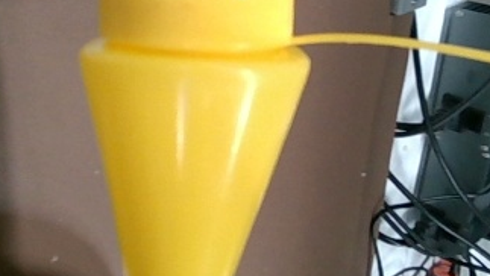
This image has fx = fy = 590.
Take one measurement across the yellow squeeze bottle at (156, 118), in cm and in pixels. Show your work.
True span ≈ 3.6 cm
Edge pixels: (88, 98), (278, 156)
Apparent span = sqrt((278 - 88)^2 + (156 - 98)^2) = 199 px
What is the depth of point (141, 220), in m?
0.104
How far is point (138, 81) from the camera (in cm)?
9.6
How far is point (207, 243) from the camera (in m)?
0.105
